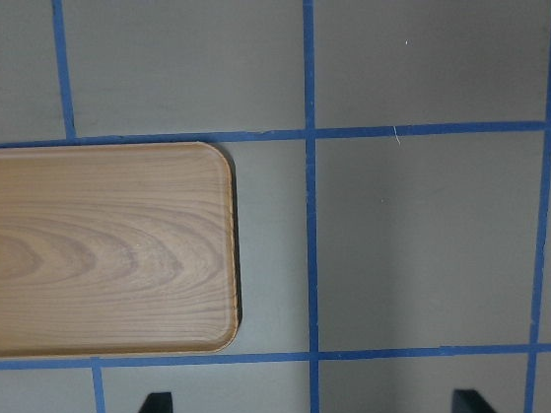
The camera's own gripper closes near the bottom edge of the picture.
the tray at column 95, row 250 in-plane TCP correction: Left: 20.1 centimetres and up: 1.0 centimetres.
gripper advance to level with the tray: 32.3 centimetres.
